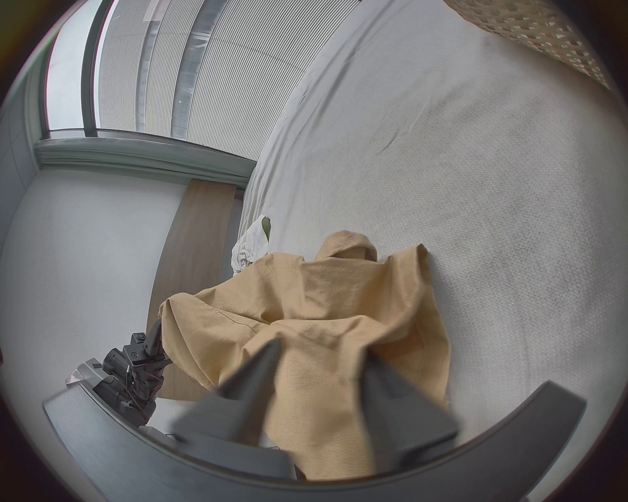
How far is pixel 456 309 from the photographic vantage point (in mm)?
87

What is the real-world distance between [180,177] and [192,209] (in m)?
0.360

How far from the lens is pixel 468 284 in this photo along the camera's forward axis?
0.083m

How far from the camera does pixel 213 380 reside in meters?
0.129

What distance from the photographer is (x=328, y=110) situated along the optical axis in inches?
11.07

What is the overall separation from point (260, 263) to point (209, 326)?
9.5 centimetres

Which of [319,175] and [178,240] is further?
[178,240]

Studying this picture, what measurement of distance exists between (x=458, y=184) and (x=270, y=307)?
19.5 cm

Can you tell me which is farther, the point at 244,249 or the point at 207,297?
the point at 244,249

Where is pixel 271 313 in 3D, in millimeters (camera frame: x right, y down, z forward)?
(-42, 61, 161)

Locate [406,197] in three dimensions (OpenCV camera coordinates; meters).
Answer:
(0.080, -0.046, 0.132)

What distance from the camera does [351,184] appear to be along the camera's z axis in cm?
19.8

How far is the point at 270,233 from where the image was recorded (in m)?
0.474

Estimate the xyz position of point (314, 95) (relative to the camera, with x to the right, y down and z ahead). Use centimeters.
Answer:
(0.3, -43.1, 37.0)

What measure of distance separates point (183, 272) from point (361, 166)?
42.32 inches

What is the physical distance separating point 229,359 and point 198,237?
1097 mm

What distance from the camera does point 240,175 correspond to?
1218 millimetres

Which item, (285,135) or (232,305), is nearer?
(232,305)

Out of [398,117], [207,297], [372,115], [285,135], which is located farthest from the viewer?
[285,135]

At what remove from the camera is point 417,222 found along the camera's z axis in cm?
12.2

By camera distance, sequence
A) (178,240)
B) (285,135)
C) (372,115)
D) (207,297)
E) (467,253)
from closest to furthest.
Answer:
(467,253)
(372,115)
(207,297)
(285,135)
(178,240)

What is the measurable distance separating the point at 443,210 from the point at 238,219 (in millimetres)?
1366

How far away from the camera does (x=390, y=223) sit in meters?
0.145
